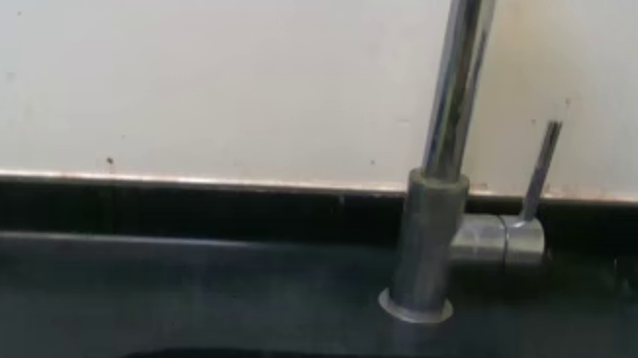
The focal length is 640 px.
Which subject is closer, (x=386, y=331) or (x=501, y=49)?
(x=386, y=331)

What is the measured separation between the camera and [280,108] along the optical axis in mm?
479

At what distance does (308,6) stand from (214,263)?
0.193 m

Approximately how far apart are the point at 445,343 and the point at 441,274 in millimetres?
43

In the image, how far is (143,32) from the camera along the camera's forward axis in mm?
451

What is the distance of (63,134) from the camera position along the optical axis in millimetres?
468

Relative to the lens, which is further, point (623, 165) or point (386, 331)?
point (623, 165)

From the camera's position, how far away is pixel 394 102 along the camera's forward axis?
1.595ft

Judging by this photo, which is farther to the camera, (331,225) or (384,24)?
(331,225)

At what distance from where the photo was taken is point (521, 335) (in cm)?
41.8

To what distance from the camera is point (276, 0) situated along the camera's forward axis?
45.4cm

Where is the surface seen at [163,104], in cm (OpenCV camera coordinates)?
(-11.5, -5.5, 46.9)

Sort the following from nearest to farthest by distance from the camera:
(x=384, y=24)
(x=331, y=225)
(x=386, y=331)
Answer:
(x=386, y=331) → (x=384, y=24) → (x=331, y=225)

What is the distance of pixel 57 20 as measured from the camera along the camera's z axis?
442 mm

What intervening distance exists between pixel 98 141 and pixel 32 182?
60 mm

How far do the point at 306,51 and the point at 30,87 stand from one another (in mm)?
202

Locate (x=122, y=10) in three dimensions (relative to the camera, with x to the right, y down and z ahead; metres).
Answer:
(-0.137, -0.117, 0.444)

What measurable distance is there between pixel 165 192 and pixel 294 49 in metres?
0.141

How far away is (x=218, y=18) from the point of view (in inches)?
17.84

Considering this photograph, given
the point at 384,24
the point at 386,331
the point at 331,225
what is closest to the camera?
the point at 386,331

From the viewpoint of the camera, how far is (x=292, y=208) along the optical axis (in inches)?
19.27

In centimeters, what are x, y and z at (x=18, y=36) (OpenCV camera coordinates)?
(-21.3, -10.2, 44.2)

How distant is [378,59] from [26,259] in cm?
29.4
